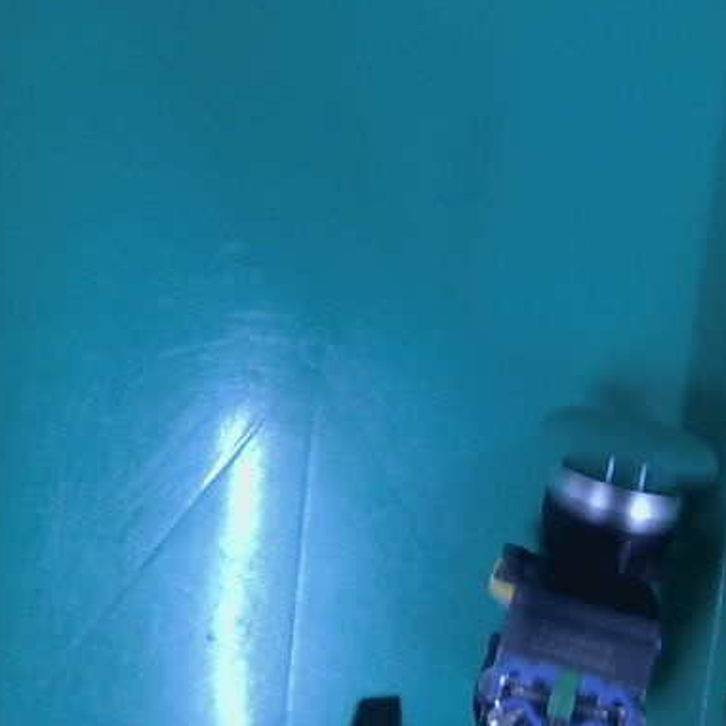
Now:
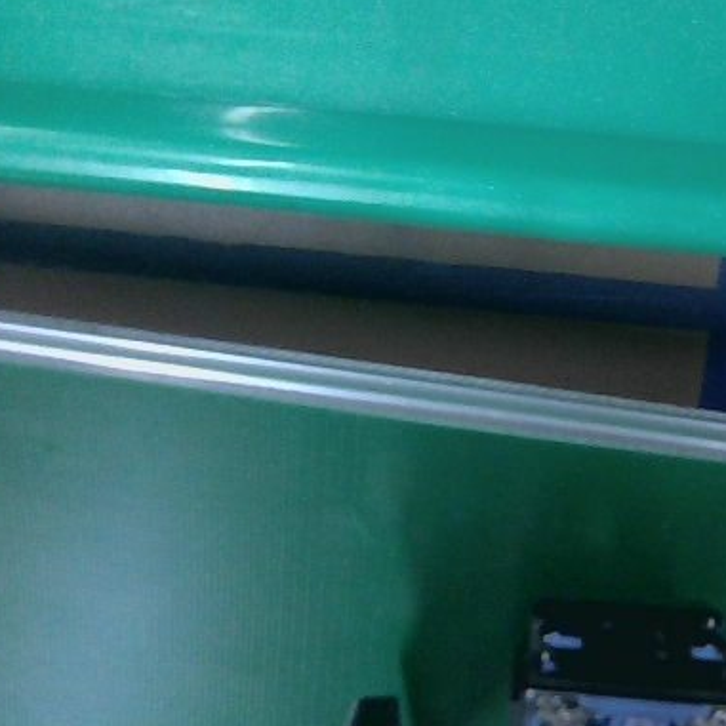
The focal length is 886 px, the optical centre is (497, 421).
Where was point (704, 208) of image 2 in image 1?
out of view
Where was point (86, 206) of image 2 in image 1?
out of view
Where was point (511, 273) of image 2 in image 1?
out of view
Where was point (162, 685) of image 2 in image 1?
out of view
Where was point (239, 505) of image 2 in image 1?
out of view
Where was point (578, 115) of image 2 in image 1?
out of view
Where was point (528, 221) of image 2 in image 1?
out of view
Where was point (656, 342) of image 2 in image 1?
out of view
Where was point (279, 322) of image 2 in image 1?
out of view
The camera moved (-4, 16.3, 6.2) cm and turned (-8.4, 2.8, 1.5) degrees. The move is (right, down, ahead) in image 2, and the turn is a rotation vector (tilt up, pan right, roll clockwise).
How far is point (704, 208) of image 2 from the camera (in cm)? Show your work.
Same point in image 1: out of view, so can't triangulate
Depth: about 16.7 cm
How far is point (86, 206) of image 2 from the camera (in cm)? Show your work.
Same point in image 1: out of view, so can't triangulate
Depth: about 20.2 cm
